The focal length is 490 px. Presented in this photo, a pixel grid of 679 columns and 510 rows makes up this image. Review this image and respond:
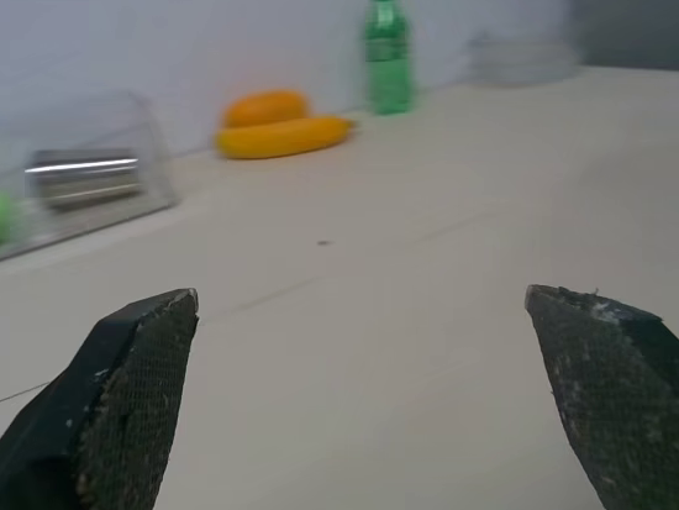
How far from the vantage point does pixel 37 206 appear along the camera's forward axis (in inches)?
17.01

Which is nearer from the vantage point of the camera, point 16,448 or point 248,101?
point 16,448

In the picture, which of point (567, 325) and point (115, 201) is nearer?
point (567, 325)

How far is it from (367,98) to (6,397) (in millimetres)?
595

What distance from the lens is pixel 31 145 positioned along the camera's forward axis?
506mm

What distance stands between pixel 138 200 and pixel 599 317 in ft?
1.443

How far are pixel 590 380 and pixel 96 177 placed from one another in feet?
1.512

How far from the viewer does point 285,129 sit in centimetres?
53.0

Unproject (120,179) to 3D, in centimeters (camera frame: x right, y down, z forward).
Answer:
(-20.6, -7.1, 45.1)

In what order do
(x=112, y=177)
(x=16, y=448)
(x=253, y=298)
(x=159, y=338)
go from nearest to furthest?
(x=16, y=448) → (x=159, y=338) → (x=253, y=298) → (x=112, y=177)

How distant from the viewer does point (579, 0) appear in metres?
0.822

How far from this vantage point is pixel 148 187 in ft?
1.538

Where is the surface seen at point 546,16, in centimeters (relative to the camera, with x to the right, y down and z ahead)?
(35.2, -40.6, 83.4)

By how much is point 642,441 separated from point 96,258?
0.374 meters

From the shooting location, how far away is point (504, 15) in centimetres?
79.9

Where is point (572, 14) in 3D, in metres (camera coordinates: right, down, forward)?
(0.397, -0.412, 0.839)

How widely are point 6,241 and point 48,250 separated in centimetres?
3.8

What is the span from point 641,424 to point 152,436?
0.235 feet

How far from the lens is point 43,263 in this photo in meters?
0.369

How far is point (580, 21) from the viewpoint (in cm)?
83.1

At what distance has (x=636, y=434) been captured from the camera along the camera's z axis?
6.8 cm

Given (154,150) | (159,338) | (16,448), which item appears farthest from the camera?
(154,150)
